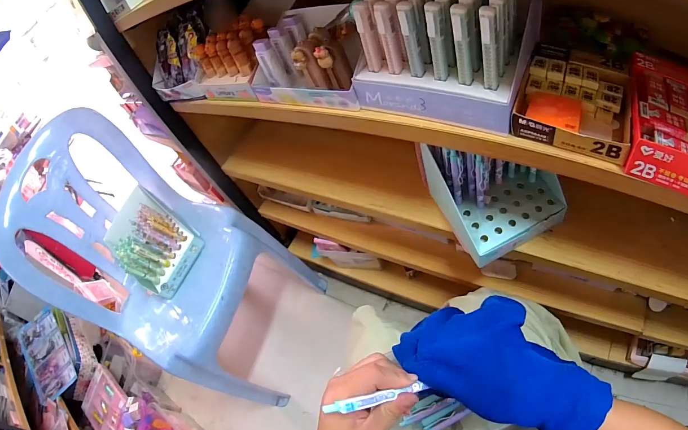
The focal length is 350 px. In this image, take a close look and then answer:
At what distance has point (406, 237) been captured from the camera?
0.719 m

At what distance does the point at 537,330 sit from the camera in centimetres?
41.5

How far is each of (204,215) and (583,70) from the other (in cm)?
78.6

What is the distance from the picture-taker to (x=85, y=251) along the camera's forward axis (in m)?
0.718

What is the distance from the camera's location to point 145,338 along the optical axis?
644mm

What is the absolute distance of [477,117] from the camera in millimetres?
290

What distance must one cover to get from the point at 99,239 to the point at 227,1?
2.129 ft

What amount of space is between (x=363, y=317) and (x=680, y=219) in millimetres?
555

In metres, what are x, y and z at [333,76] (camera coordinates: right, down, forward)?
(-0.015, -0.154, 0.370)

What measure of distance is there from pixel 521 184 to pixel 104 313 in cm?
100.4

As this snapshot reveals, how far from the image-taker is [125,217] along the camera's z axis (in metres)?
0.690

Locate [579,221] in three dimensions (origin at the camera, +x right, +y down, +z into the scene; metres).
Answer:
(0.341, 0.008, 0.423)

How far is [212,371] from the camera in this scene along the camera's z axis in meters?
0.647

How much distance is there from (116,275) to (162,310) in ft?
0.752

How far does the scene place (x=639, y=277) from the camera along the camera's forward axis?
349 millimetres

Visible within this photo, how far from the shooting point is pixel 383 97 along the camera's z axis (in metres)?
0.334

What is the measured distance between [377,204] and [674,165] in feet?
1.451

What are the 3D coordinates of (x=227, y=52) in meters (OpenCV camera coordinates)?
(-0.168, -0.220, 0.424)
